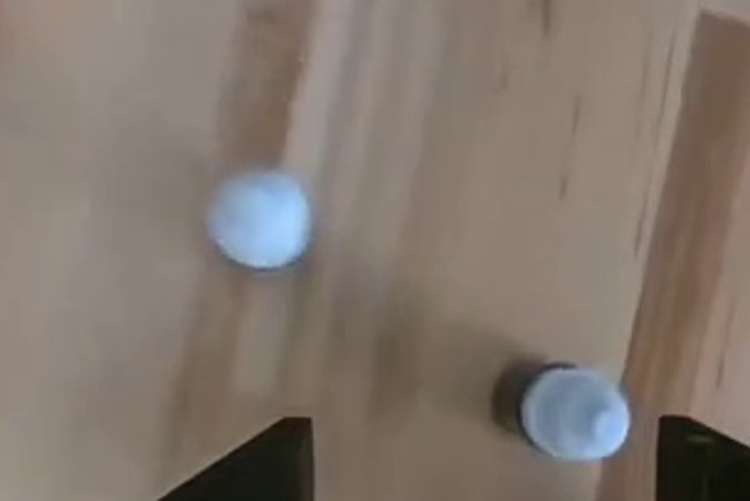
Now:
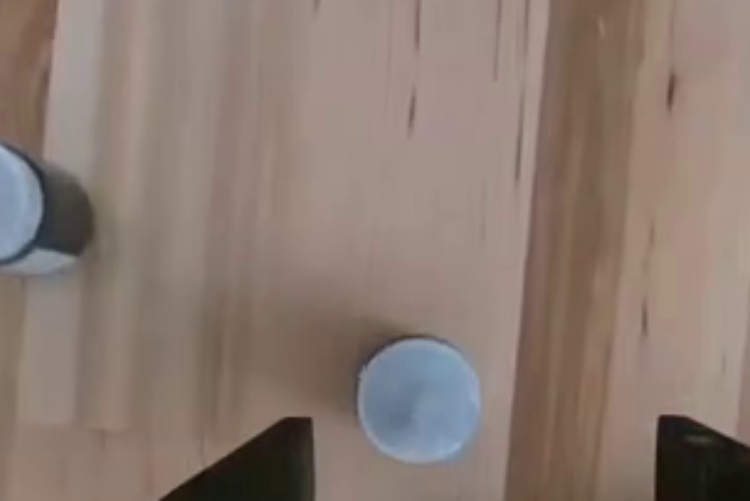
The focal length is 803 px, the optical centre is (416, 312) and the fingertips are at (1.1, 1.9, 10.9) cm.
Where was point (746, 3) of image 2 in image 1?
out of view
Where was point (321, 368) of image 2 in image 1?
[471, 377]
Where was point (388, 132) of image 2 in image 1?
[544, 198]
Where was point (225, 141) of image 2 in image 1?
[420, 187]
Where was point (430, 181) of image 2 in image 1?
[571, 242]
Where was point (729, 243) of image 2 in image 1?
out of view
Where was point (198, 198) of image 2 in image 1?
[393, 228]
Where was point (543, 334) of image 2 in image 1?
[641, 375]
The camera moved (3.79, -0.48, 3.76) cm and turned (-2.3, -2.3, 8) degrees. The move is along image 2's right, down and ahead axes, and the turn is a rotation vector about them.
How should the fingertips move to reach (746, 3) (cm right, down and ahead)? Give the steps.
In image 1: out of view, so can't triangulate
Depth ≈ 15.3 cm
Right of the camera = (x - centre x) × depth / focal length = (746 - 416) × 15.3 / 803 = 6.3 cm
Down from the camera = (y - centre y) × depth / focal length = (3 - 312) × 15.3 / 803 = -5.9 cm
From the fingertips = (right, down, depth) - fingertips = (6.3, -5.9, 15.3) - (1.1, 1.9, 10.9) = (5.2, -7.8, 4.4) cm
Would closing now pinch that exact spot? no
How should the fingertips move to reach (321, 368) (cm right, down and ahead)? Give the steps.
In image 1: (471, 377)
Lens distortion: small
With the camera's turn undone = (471, 377) rotated by (2.3, 2.3, -8) degrees = (510, 334)
Disparity in x = 510 - 321 = 189 px
Pixels from centre = 510 - 416 = 94 px
Depth = (focal length × move right - pixels from centre × move ahead) / disparity = (803 × 3.79 - 94 × 3.76) / 189 = (3043.37 - 353.44) / 189 = 2689.93 / 189 = 14.2 cm
Right of the camera = (x - centre x) × depth / focal length = (321 - 416) × 14.2 / 803 = -1.7 cm
Down from the camera = (y - centre y) × depth / focal length = (368 - 312) × 14.2 / 803 = 1.0 cm
From the fingertips = (right, down, depth) - fingertips = (-1.7, 1.0, 14.2) - (1.1, 1.9, 10.9) = (-2.8, -0.9, 3.3) cm
Would closing now pinch that exact spot? no
